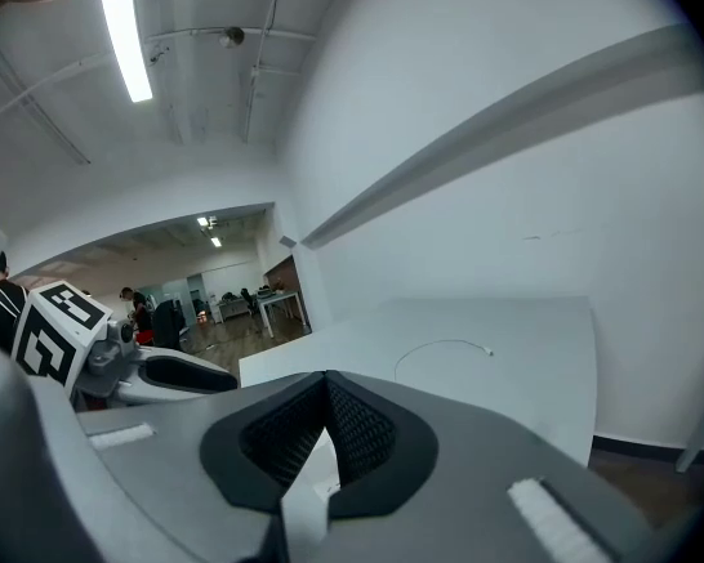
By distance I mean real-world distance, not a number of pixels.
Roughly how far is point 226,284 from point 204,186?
3.89m

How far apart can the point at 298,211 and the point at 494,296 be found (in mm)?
2194

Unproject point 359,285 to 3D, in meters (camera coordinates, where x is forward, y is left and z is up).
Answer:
(1.830, -0.068, -0.037)

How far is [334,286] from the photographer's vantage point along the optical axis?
230.4cm

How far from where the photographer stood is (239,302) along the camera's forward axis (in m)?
5.27

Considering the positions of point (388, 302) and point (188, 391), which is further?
point (388, 302)

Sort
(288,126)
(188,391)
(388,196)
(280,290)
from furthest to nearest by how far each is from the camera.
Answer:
(280,290) > (288,126) > (388,196) > (188,391)

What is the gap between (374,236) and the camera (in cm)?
147.0

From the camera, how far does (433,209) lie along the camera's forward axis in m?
0.99

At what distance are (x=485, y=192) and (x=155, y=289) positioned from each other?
7.18 metres

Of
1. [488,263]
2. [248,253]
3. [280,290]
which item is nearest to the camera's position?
[488,263]

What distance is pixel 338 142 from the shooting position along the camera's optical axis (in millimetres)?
1248

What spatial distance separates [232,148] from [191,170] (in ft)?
2.19

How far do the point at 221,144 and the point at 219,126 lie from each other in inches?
10.47

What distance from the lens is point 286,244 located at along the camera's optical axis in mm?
2706

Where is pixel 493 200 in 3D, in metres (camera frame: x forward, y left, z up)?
(0.723, -0.625, 0.348)

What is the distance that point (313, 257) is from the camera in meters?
2.62

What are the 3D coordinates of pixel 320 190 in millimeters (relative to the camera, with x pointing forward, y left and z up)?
(1667, 281, 848)

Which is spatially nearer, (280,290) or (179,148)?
(179,148)

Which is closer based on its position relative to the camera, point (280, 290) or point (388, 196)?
point (388, 196)

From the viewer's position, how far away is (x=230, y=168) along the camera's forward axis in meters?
2.11

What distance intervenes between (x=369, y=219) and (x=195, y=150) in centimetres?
265.6

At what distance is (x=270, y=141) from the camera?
7.803 ft
